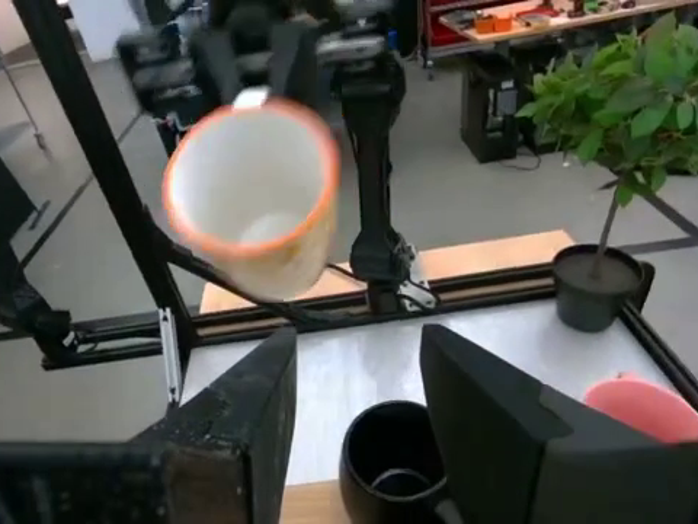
### Q: distance between the spot at column 111, row 307 and the spot at column 442, row 401 in centimetres?
258

### I want to know how far the spot at column 322, row 395 is from the camera. Answer in centimetres.
71

### Which one's nearer, the spot at column 151, row 147 or the spot at column 442, row 401?
spot at column 442, row 401

